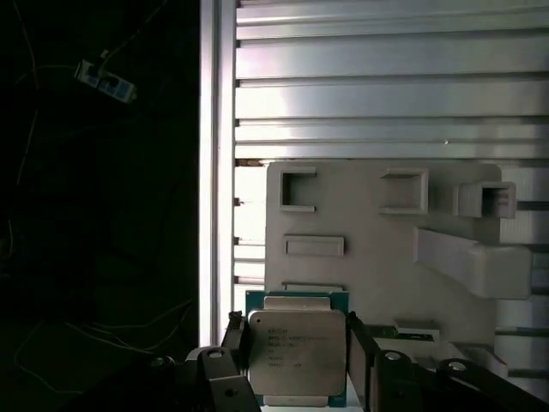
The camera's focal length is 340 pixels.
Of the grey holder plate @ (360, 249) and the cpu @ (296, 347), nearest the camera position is the cpu.
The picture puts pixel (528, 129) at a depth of 30.9 cm.
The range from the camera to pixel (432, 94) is 31.8 cm.
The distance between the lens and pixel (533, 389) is 31.7 cm.
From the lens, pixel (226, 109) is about 34.4 cm away.
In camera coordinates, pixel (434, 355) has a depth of 32.0 cm.
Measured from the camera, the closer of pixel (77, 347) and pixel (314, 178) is pixel (314, 178).
